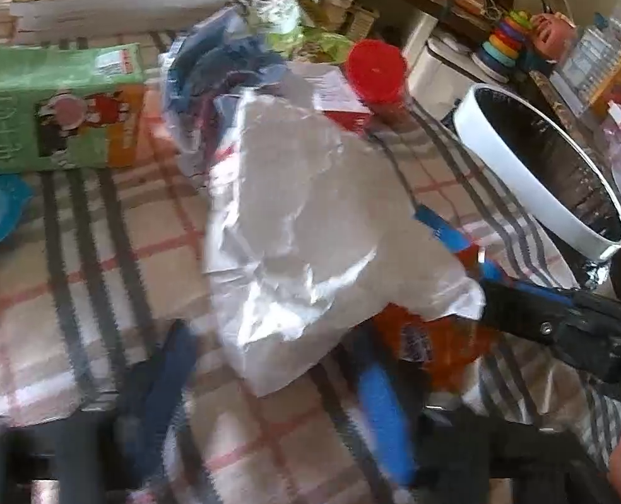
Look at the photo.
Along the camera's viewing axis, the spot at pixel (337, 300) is 0.080 m out.
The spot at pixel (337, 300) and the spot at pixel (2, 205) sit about 0.127 m from each other.
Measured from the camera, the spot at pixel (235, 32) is 0.126 m away.
